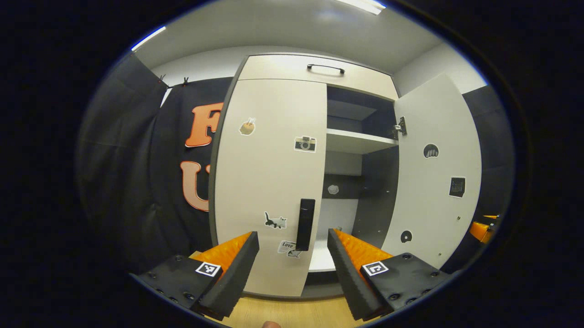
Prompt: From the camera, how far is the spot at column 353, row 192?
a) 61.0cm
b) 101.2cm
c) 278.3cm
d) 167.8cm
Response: a

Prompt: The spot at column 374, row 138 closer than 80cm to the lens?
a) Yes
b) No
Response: a

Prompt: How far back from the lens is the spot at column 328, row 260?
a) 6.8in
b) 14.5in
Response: b

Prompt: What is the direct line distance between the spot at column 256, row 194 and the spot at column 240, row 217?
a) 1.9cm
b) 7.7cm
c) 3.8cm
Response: b

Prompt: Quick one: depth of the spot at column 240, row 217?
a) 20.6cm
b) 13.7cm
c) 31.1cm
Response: c

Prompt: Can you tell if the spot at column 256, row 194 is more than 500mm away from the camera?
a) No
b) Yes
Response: a

